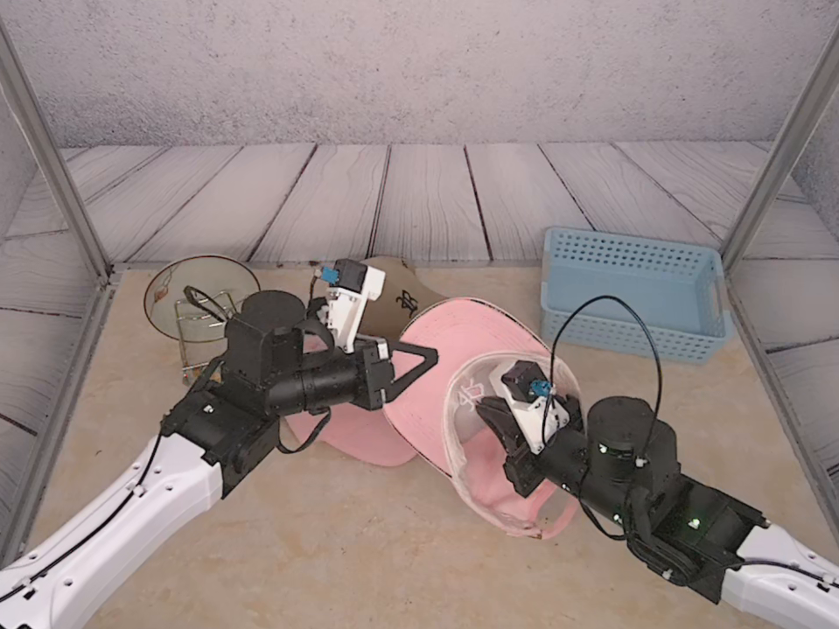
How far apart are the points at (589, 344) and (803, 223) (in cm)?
38.1
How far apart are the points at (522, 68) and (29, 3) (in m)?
0.70
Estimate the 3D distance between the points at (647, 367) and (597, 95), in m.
0.44
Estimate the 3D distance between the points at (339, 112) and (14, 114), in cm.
48.7
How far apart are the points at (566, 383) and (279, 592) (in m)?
0.46
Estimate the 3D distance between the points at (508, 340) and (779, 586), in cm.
31.3
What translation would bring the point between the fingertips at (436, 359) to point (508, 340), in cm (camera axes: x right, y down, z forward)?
7.5, -2.0, -0.3
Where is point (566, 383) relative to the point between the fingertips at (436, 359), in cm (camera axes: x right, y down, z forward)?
14.6, 2.8, 3.2
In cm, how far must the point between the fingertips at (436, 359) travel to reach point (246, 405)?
21.2
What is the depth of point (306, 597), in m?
0.85
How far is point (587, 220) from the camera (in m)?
1.20
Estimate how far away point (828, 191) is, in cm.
99.5
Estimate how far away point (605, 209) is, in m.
1.18
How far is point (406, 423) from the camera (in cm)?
68.9
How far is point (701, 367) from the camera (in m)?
1.08
